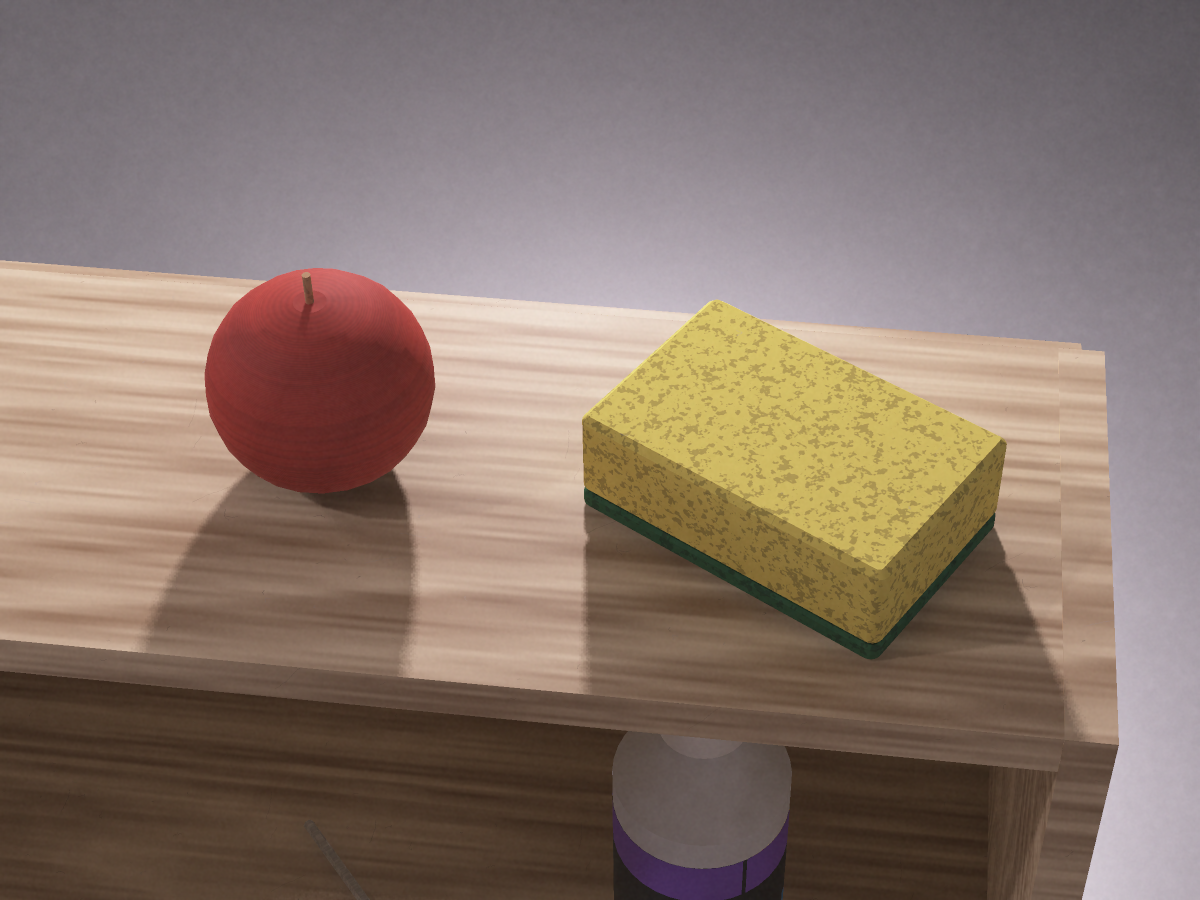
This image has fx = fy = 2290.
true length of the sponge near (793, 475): 0.112 metres
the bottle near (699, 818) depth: 0.739 metres
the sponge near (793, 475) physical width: 0.075 metres
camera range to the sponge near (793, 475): 0.645 metres
